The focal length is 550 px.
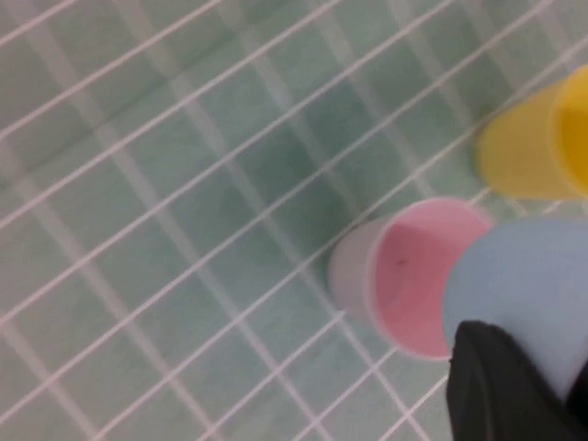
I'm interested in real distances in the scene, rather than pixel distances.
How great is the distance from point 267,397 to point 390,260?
4.13 inches

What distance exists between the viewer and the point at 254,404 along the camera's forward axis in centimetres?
30.6

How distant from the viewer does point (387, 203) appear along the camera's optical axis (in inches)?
13.10

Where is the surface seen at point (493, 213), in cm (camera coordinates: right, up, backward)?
(13.0, 0.9, -35.4)

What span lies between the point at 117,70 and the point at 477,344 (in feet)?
0.84

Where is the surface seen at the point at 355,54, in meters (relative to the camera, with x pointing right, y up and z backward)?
(0.040, 0.103, -0.332)

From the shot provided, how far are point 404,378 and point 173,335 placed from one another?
13.7 cm

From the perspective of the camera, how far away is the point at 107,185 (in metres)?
0.30

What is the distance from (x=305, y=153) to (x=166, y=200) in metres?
0.08

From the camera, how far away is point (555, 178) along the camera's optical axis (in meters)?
0.29

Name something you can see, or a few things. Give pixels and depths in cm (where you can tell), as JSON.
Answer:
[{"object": "yellow cup", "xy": [537, 139], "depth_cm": 29.4}, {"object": "blue cup", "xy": [524, 284]}, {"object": "pink cup", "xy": [413, 284], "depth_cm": 32.1}]

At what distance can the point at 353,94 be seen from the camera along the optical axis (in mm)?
330

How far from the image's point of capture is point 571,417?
77mm

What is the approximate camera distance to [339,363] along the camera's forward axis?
1.044ft

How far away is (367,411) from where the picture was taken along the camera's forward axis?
32.1 cm
